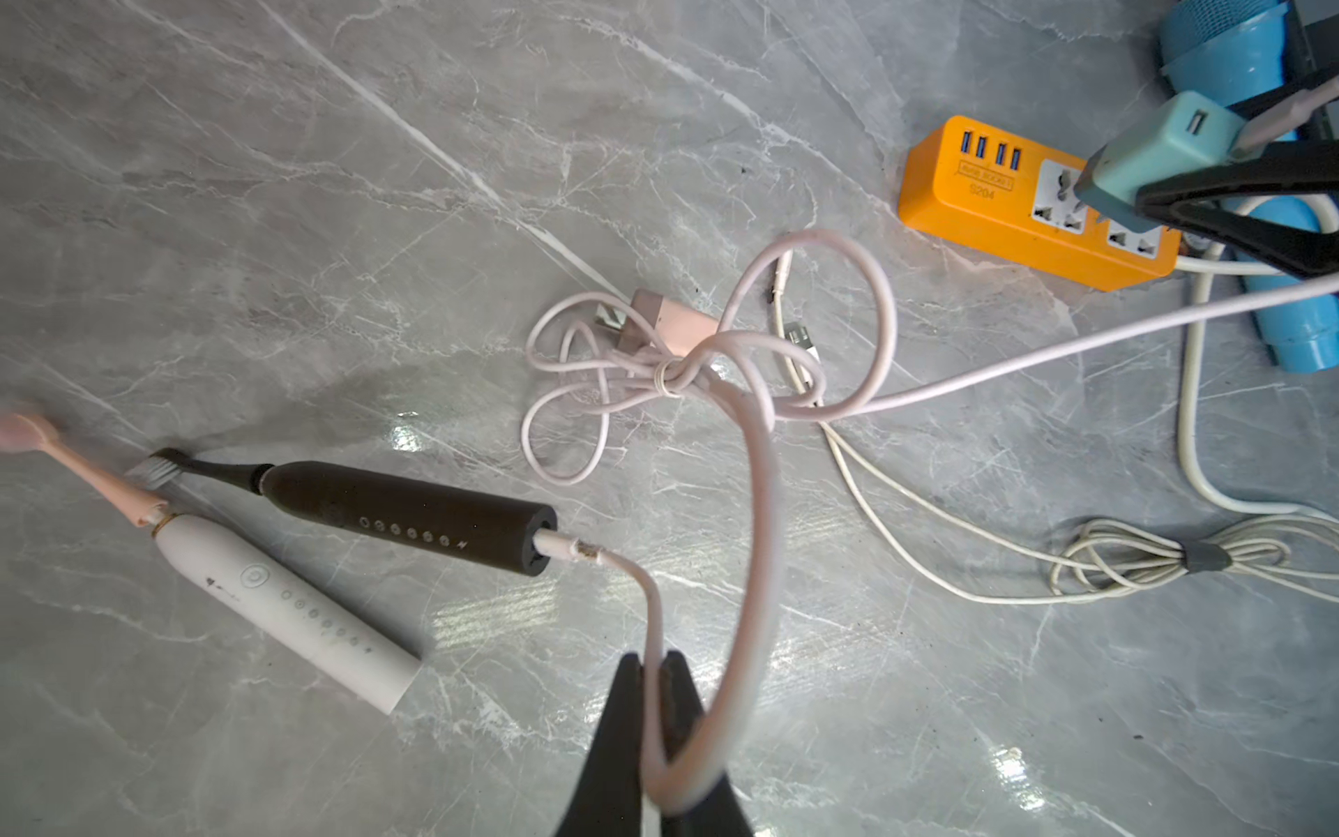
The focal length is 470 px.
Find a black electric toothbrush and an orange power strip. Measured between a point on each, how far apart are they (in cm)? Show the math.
Black electric toothbrush: at (365, 510), depth ≈ 19.0 cm
Orange power strip: at (987, 187), depth ≈ 26.3 cm
Difference in the image plane ≈ 34.1 cm
Depth difference = 26.3 - 19.0 = 7.3 cm
Total distance = sqrt(difference in the image plane^2 + depth difference^2) = sqrt(34.1^2 + 7.3^2) = 34.9 cm
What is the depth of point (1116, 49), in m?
0.31
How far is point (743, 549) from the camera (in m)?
0.27
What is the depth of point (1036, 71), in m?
0.30
